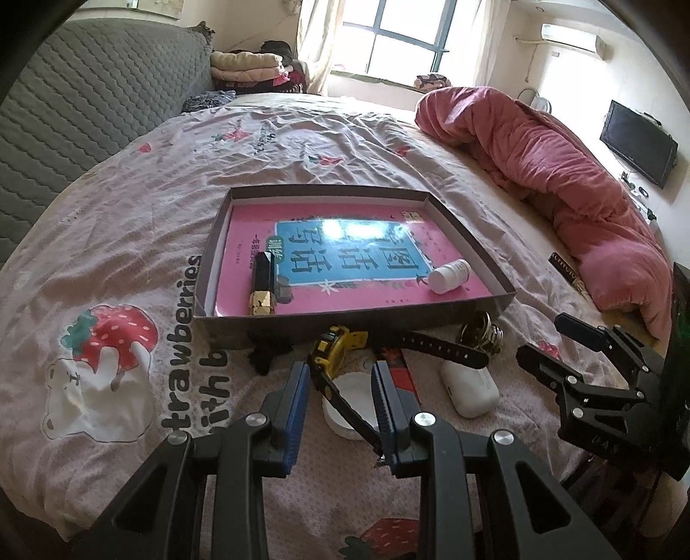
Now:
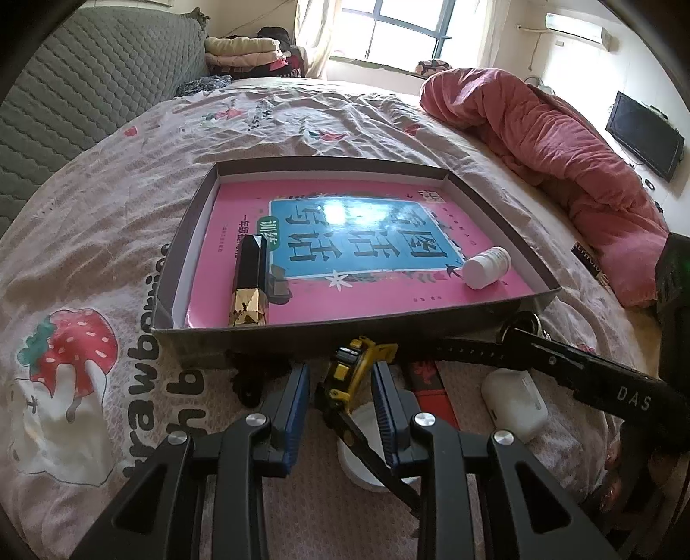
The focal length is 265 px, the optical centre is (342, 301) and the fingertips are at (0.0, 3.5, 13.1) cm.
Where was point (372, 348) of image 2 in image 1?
[347, 333]
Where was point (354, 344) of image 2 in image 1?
[333, 329]
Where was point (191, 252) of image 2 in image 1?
[215, 262]
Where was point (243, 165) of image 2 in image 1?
[253, 191]
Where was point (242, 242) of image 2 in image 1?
[255, 257]
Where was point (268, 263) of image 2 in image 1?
[275, 274]
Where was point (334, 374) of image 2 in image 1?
[318, 347]
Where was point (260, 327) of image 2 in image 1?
[271, 315]
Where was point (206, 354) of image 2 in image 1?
[230, 336]
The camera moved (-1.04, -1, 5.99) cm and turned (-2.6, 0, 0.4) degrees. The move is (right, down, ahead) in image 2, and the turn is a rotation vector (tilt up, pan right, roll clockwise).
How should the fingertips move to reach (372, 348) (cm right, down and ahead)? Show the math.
Same point in image 1: (347, 333)
Lens distortion: small
With the camera's turn undone = (347, 333) rotated by (2.6, 0, -0.4) degrees = (347, 321)
Parallax in y = 321 - 348 = -27 px
Pixels from centre = 321 - 301 = 20 px
Depth = (focal length × move down - pixels from centre × move ahead) / parallax = (265 × (-1) - 20 × 5.99) / (-27) = (-265 - 119.8) / (-27) = -384.8 / (-27) = 14.3 cm
Right of the camera = (x - centre x) × depth / focal length = (372 - 342) × 14.3 / 265 = 1.6 cm
Down from the camera = (y - centre y) × depth / focal length = (348 - 301) × 14.3 / 265 = 2.5 cm
Offset = (right, down, depth) - fingertips = (1.6, 2.5, 14.3) - (0.0, 3.5, 13.1) = (1.6, -1.0, 1.2) cm
Between the fingers? maybe
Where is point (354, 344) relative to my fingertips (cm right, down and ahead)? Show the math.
Same point in image 1: (333, 329)
Lens distortion: small
With the camera's turn undone = (333, 329) rotated by (2.6, 0, -0.4) degrees = (333, 317)
Parallax in y = 317 - 344 = -27 px
Pixels from centre = 317 - 301 = 16 px
Depth = (focal length × move down - pixels from centre × move ahead) / parallax = (265 × (-1) - 16 × 5.99) / (-27) = (-265 - 95.84) / (-27) = -360.84 / (-27) = 13.4 cm
Right of the camera = (x - centre x) × depth / focal length = (354 - 342) × 13.4 / 265 = 0.6 cm
Down from the camera = (y - centre y) × depth / focal length = (344 - 301) × 13.4 / 265 = 2.2 cm
Offset = (right, down, depth) - fingertips = (0.6, 2.2, 13.4) - (0.0, 3.5, 13.1) = (0.6, -1.3, 0.3) cm
Between the fingers? maybe
